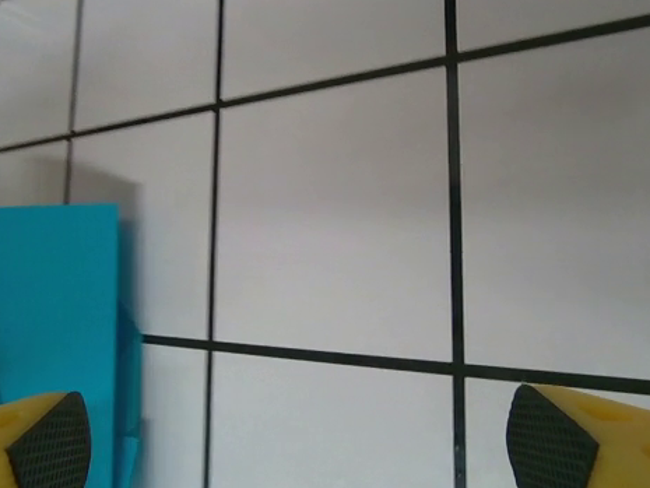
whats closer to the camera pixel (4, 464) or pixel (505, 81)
pixel (4, 464)
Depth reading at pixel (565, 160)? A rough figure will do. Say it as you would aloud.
one hundred sixty-five millimetres
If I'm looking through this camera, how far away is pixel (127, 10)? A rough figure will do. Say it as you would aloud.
two hundred sixty-three millimetres
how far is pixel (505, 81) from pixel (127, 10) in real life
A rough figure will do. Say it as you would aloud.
one hundred ninety millimetres
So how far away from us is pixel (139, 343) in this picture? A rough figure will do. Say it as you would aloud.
two hundred thirty-nine millimetres
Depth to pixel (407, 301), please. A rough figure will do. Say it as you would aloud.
one hundred eighty-five millimetres
